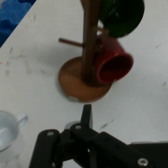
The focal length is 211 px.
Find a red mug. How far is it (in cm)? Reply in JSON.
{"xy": [113, 65], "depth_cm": 54.6}
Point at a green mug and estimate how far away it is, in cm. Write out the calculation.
Location: (123, 15)
Edge pixels: (99, 18), (141, 18)
Span in pixels = 141 − 99 = 42 px
Actual span ≈ 8.0 cm
Depth = focal length × actual span / span in pixels = 211 × 8.0 / 42 = 40.2 cm
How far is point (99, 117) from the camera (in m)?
0.52
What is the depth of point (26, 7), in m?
0.75
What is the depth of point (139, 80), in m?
0.60
